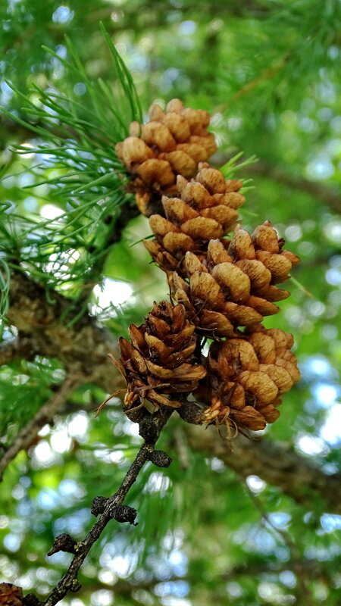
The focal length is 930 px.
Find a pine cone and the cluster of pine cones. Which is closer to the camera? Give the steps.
Pine cone: at (164, 151), depth ≈ 23.5 cm
Cluster of pine cones: at (204, 283), depth ≈ 20.0 cm
Depths: 20.0 < 23.5
Closer: cluster of pine cones
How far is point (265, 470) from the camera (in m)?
0.320
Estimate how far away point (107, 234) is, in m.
0.254
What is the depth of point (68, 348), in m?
0.261
